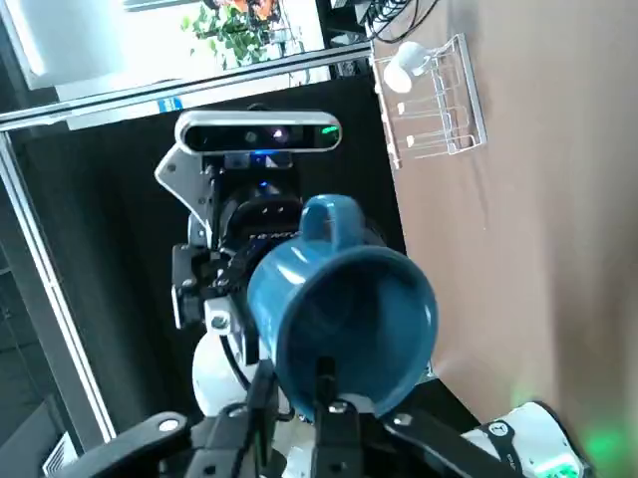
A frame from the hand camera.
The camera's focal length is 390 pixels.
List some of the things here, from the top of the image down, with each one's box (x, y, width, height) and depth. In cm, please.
white wire rack: [373, 34, 113, 135], 88.7 cm
white mug: [384, 42, 50, 52], 75.8 cm

